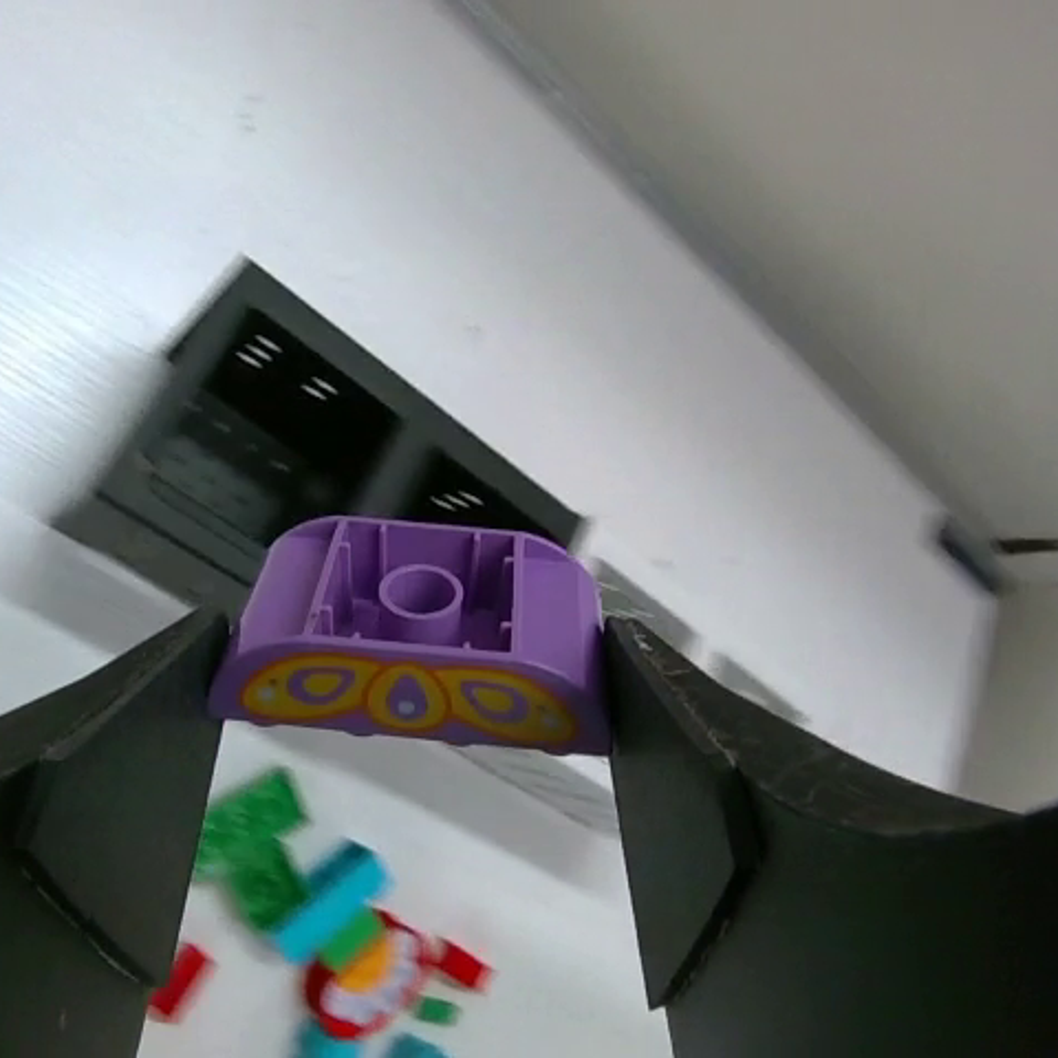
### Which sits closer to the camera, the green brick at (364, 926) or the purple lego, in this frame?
the purple lego

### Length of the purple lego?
5.5 cm

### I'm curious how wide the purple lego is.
3.6 cm

